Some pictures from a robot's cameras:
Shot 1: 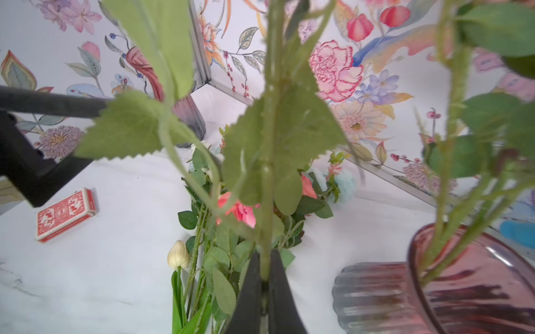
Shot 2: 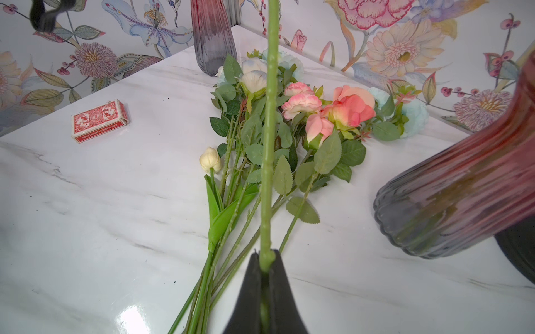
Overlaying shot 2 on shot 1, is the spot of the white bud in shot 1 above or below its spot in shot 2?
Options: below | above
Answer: below
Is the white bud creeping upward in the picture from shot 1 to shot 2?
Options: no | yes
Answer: yes
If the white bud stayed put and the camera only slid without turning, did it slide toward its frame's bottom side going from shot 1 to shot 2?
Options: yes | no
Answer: yes
